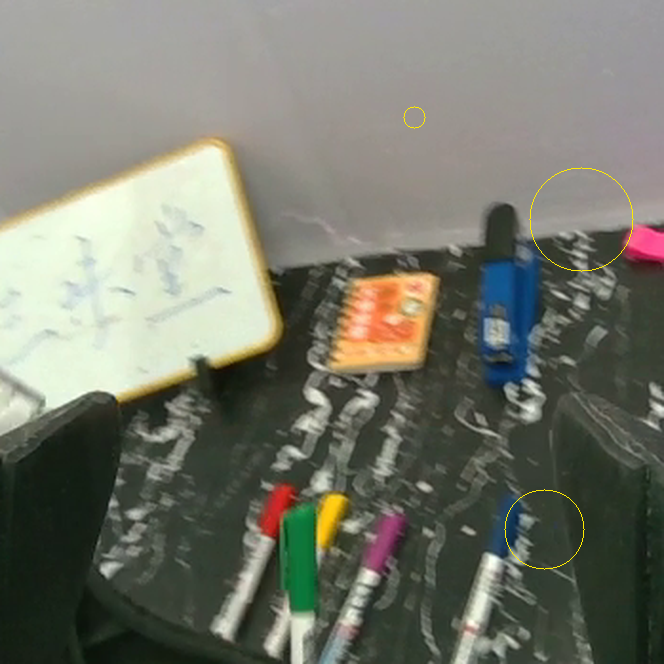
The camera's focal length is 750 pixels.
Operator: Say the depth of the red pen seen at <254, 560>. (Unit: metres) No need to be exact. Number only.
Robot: 0.51
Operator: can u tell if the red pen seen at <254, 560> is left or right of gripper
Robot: left
